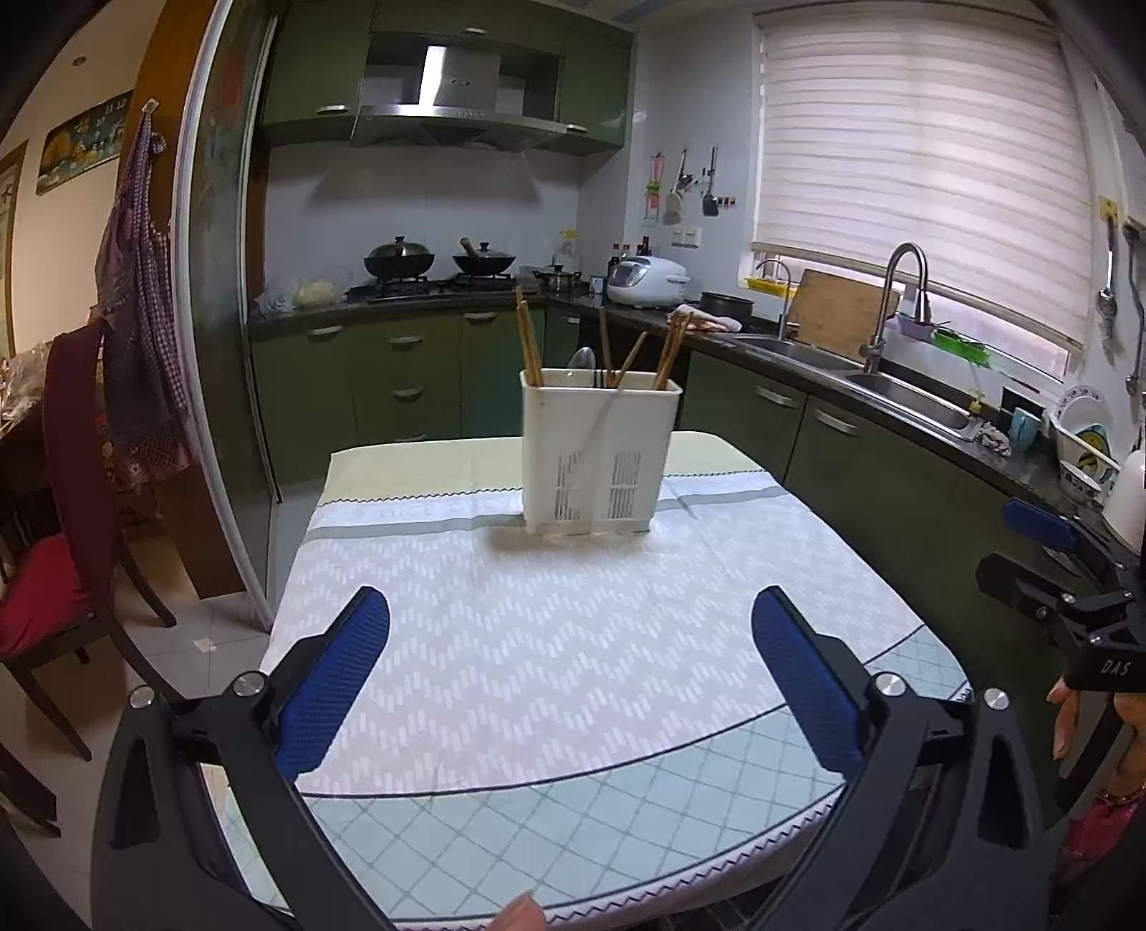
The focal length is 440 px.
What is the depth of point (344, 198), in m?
1.644
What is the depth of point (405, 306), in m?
1.578
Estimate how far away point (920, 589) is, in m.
0.711
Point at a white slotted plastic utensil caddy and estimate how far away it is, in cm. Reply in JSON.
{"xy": [594, 447], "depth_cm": 40.6}
